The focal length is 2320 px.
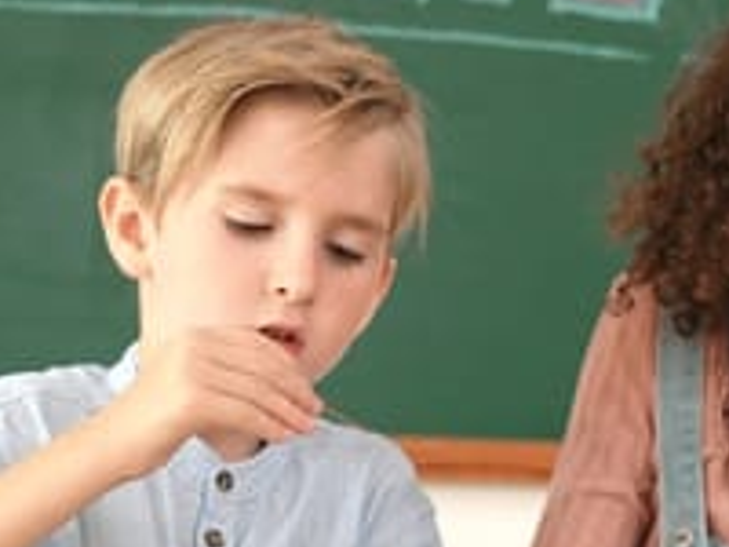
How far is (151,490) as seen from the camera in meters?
1.57

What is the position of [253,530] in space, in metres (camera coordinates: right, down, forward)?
(-0.07, 0.17, 1.58)

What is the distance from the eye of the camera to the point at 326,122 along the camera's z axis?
1597 mm

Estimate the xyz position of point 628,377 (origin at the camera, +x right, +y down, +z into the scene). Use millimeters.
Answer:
(188, 74, 1644)

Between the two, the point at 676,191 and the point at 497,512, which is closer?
the point at 676,191

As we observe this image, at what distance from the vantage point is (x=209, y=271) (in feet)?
5.12

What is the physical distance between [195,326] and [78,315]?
1114mm

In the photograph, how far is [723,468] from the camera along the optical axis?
1602mm

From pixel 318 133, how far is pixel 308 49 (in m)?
0.10

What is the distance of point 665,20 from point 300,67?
1.36 metres

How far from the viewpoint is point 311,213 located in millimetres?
1550

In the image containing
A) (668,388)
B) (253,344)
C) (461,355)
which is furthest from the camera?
(461,355)

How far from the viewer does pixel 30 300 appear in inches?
103

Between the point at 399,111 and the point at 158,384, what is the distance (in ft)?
1.22

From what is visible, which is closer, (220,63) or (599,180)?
(220,63)

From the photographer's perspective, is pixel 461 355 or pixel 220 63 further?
pixel 461 355

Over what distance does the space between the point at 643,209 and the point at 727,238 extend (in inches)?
4.7

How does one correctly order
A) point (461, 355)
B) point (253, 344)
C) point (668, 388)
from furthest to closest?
point (461, 355) > point (668, 388) > point (253, 344)

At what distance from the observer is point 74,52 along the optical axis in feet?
8.72

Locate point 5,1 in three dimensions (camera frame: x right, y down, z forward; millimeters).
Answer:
(-395, -299, 2646)

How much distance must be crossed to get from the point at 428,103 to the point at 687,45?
0.37 meters

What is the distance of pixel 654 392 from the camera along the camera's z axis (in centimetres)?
163

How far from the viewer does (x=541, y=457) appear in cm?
276
